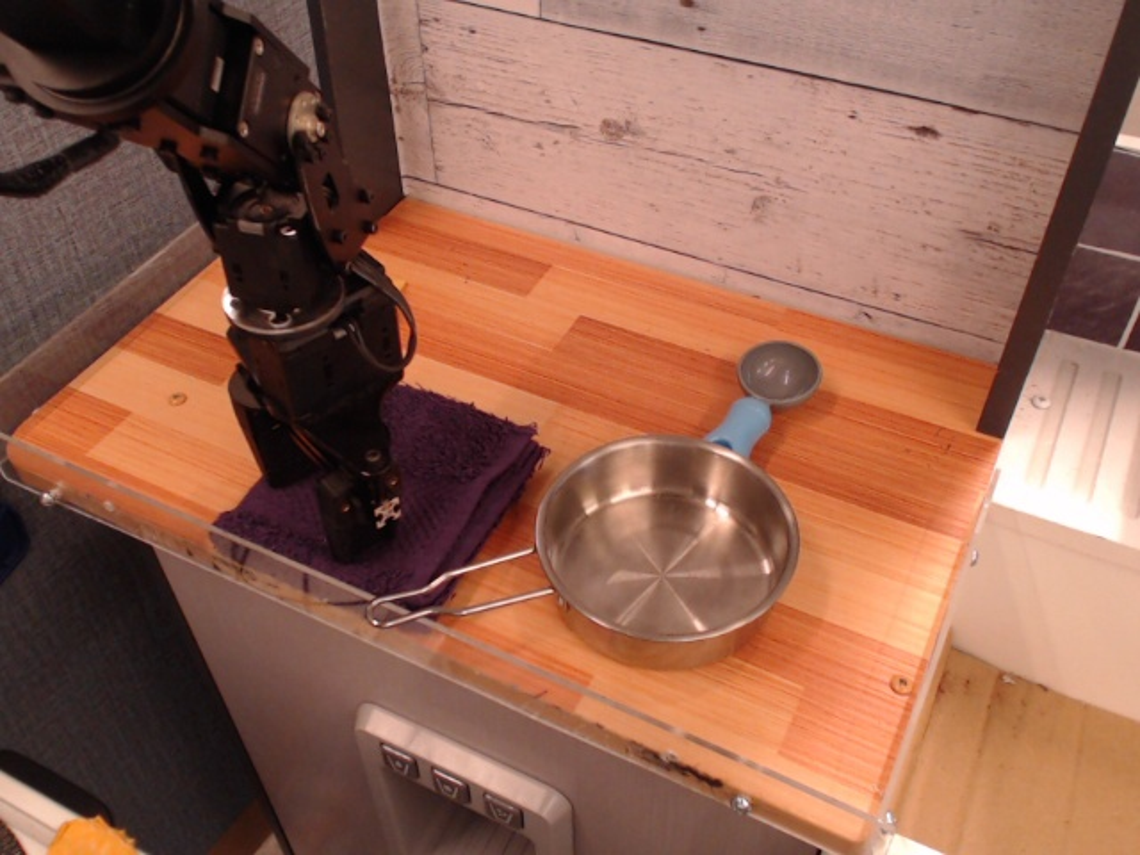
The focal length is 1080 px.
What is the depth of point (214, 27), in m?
0.28
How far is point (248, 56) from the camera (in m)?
0.29
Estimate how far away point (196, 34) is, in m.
0.25
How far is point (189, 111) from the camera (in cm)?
27.4
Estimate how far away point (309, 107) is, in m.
0.32
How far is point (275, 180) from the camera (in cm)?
31.1
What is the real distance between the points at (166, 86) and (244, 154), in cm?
3.2
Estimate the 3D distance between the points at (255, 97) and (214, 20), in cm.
2.2
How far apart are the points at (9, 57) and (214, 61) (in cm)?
4.7
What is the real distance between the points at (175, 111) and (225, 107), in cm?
2.1
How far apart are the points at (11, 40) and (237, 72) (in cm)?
5.6
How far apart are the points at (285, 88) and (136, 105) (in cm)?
4.8
